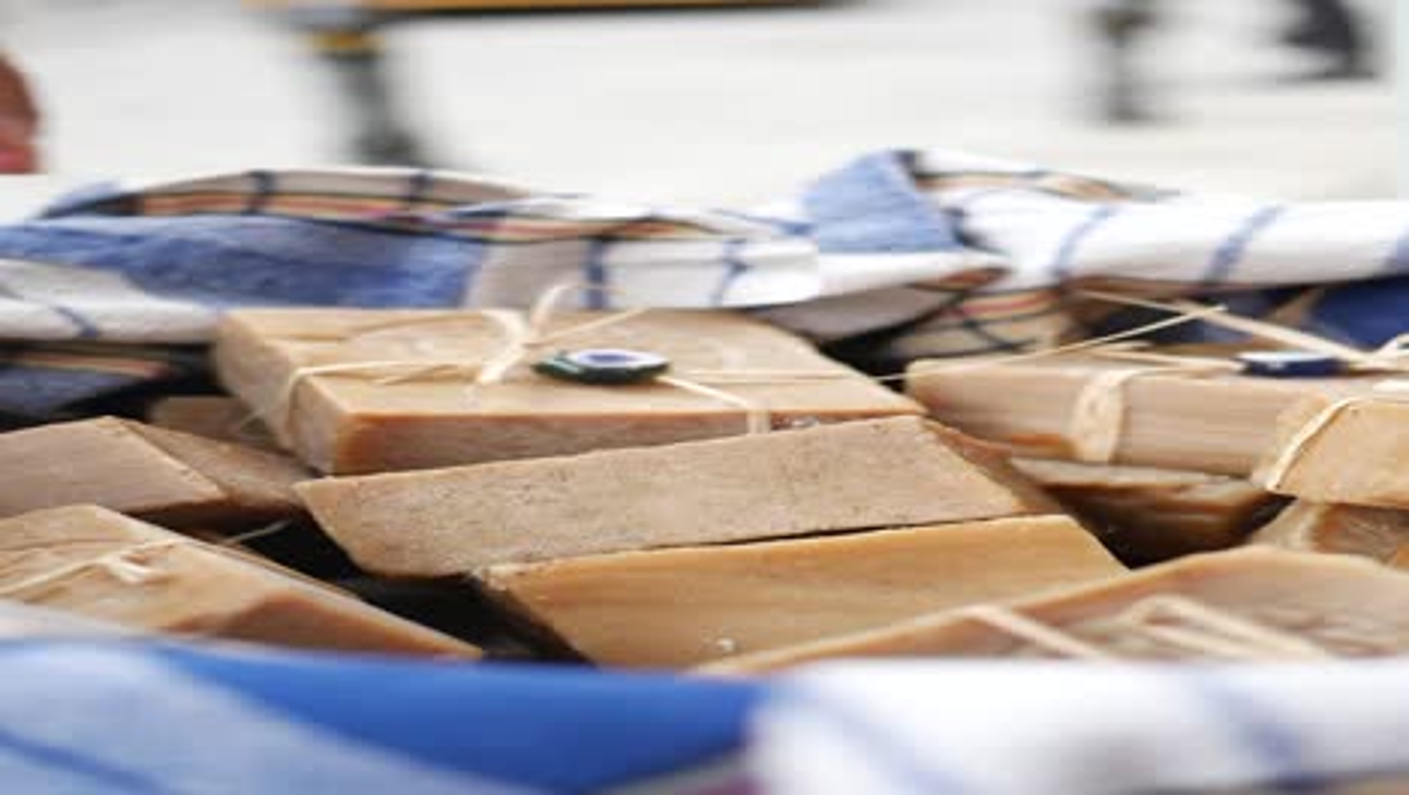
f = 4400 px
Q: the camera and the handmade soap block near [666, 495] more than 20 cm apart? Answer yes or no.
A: yes
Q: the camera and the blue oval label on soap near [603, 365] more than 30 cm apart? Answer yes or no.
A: yes
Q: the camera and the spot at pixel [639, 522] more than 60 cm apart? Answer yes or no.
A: no
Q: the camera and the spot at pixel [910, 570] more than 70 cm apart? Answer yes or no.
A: no
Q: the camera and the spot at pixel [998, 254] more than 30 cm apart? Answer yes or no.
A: yes
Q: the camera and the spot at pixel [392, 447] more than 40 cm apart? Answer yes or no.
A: yes
